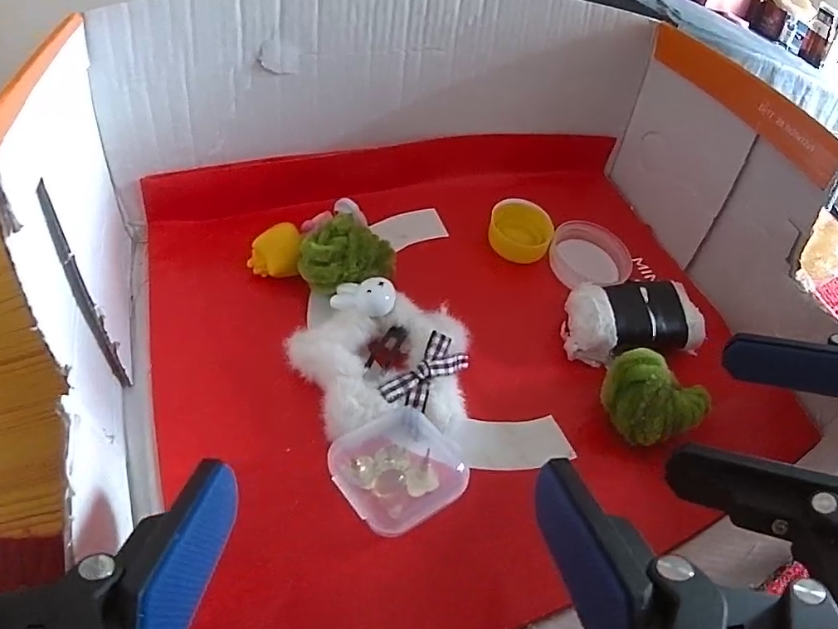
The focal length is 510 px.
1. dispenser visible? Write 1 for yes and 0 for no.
0
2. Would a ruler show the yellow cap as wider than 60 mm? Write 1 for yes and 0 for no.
0
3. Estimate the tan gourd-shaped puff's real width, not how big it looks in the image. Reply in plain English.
This photo doesn't show any tan gourd-shaped puff.
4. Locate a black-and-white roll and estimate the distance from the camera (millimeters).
(631, 318), 183 mm
